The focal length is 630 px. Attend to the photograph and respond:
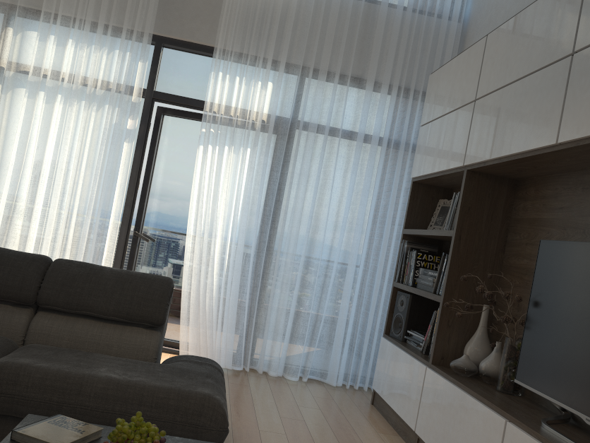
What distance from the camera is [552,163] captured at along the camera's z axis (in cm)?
303

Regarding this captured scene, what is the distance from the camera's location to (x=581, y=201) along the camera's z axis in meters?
3.03

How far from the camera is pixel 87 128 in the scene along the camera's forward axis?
4.83 m

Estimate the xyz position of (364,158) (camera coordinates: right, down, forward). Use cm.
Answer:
(55, -50, 501)

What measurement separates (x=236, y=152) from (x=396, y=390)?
209 cm

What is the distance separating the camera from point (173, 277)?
5.20m

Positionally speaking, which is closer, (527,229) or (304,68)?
(527,229)

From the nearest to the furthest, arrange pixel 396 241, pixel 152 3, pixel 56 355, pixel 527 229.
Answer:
1. pixel 56 355
2. pixel 527 229
3. pixel 152 3
4. pixel 396 241

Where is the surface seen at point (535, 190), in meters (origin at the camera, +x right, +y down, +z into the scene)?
(1.32, -0.17, 3.49)

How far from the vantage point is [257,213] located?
15.8ft

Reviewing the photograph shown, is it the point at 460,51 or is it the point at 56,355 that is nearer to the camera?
the point at 56,355

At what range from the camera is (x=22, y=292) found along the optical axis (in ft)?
10.00

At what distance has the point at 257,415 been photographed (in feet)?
12.4

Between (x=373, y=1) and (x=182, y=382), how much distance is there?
3711 mm

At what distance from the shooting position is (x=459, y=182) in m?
4.27

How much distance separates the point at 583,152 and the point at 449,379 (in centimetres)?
136

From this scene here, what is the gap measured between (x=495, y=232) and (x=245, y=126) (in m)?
2.07

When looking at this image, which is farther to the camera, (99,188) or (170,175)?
(170,175)

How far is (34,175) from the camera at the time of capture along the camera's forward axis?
4625 millimetres

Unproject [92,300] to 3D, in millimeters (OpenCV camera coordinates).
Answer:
(-1018, 396, 3098)

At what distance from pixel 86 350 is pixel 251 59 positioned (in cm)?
270

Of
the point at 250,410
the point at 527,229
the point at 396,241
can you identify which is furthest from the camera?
the point at 396,241

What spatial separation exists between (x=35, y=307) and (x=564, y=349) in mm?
2503
